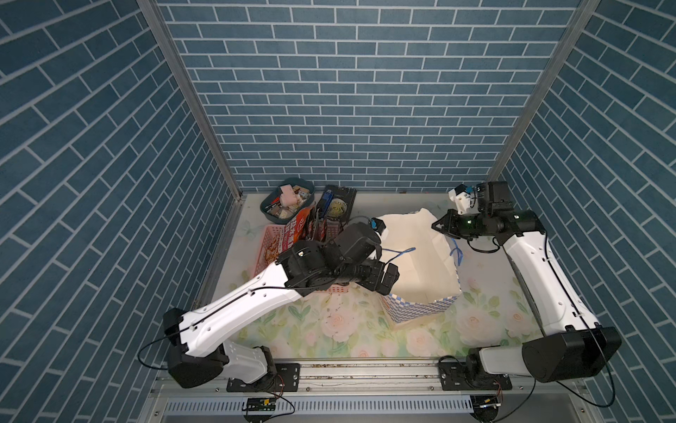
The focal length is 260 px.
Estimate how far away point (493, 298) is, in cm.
91.8
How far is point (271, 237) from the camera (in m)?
1.042
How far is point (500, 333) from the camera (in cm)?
84.3
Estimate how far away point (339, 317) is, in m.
0.869
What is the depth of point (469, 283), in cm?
94.1
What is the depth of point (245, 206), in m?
1.184
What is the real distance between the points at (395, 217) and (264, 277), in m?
0.451
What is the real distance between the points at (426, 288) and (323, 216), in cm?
50.7
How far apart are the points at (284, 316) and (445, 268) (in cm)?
54.5
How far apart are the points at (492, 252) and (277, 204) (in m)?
0.856
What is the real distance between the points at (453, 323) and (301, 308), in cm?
51.1
